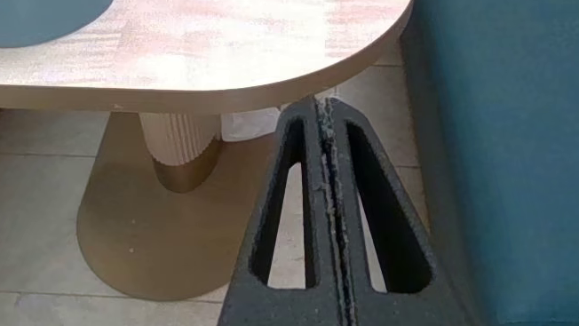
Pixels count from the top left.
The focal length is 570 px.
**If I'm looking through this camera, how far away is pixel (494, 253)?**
25in

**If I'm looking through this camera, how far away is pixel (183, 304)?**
41in

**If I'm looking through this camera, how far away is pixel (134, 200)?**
46in

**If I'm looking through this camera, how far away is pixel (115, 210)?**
45in

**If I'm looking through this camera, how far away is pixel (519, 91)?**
30in

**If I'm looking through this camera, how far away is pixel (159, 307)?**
41in

